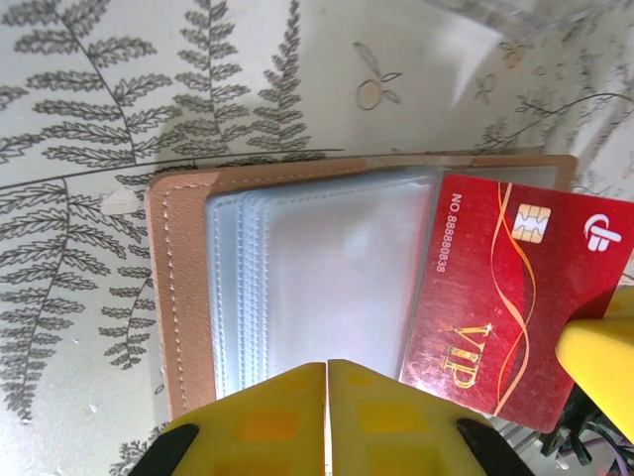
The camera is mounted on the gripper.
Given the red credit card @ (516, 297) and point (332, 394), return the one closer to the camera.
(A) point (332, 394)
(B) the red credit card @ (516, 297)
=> A
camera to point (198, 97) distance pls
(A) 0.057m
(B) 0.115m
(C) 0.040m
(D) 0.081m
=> D
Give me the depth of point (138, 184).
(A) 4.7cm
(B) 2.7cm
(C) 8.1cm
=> C
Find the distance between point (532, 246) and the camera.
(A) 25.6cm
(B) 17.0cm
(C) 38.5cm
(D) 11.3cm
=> D
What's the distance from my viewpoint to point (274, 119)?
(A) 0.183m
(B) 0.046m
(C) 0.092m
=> C
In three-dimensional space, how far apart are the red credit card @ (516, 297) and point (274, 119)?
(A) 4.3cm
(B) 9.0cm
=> B
